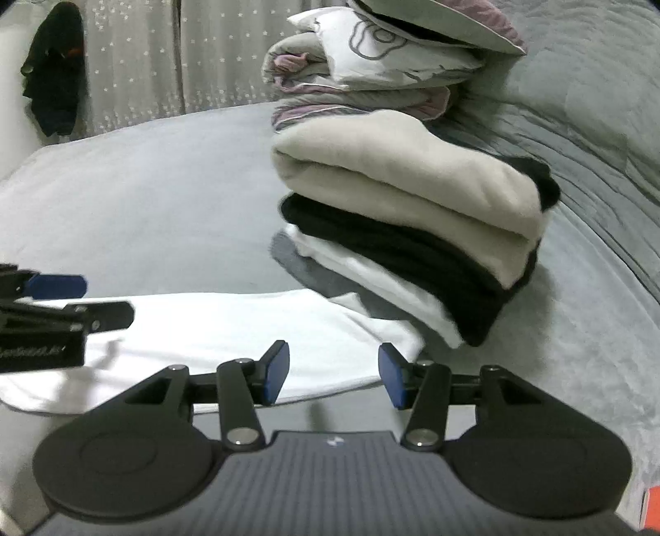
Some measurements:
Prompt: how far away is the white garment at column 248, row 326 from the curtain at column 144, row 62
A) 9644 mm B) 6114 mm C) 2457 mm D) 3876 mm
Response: C

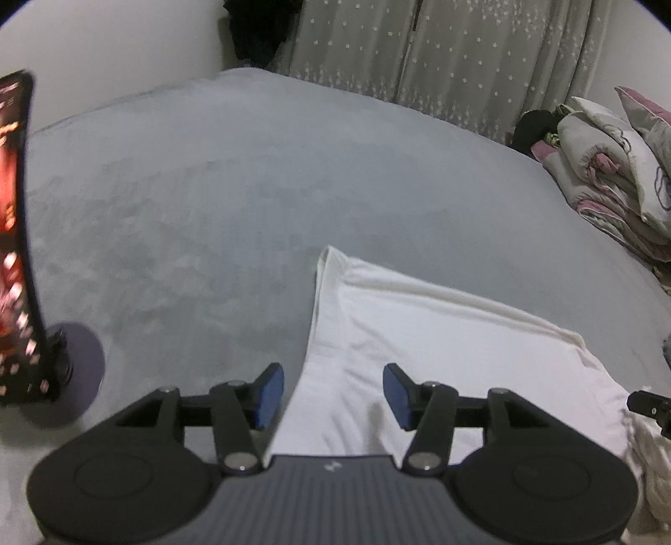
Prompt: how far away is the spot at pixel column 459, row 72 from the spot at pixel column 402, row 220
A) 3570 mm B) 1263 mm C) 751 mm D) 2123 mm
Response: D

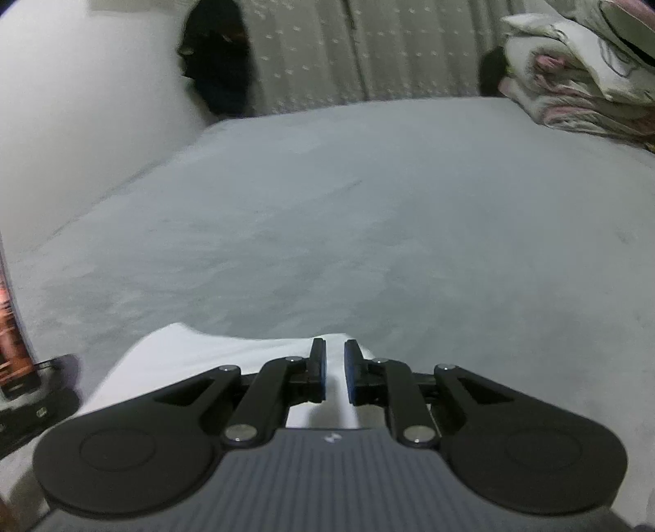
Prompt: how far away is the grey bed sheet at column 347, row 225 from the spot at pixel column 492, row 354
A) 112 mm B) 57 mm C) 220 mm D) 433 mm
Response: C

